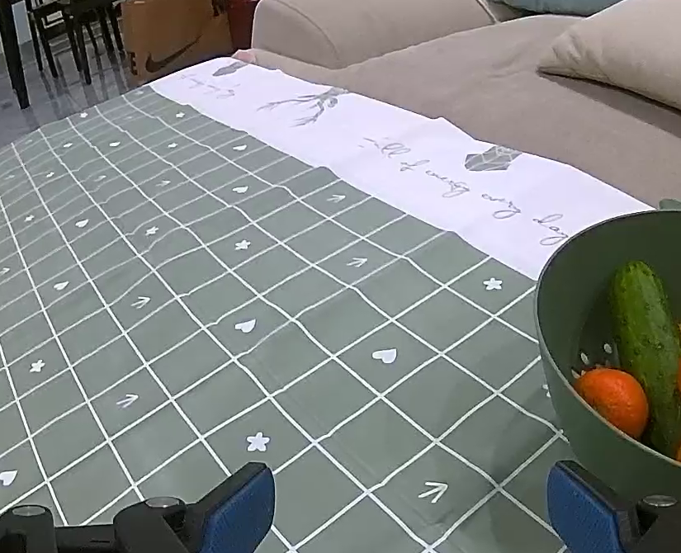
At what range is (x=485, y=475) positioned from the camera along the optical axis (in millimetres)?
294

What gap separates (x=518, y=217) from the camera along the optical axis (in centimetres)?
47.7

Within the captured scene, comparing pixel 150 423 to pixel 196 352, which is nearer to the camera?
pixel 150 423

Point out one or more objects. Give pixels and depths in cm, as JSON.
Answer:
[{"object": "green checked tablecloth", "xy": [175, 305], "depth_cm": 45.3}, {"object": "white border strip", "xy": [407, 154], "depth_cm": 59.3}, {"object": "cucumber", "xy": [645, 333], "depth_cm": 28.6}]

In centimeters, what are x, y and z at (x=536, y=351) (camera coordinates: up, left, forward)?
(-4.5, -11.9, 36.0)

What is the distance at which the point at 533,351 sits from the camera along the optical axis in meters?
0.360

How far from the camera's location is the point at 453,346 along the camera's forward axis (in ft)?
1.228

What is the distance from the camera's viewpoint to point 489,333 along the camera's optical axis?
379 mm

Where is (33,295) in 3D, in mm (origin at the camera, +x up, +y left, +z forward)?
(-13, 277, 505)

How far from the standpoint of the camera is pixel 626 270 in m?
0.320

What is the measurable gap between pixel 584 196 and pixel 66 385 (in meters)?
0.434

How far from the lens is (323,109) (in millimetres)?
724

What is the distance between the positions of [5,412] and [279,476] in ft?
0.731

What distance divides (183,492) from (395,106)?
527 millimetres

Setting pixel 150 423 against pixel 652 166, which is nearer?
pixel 150 423

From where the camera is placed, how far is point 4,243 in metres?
0.601

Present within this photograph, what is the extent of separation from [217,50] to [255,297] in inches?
91.27

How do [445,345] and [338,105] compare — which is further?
[338,105]
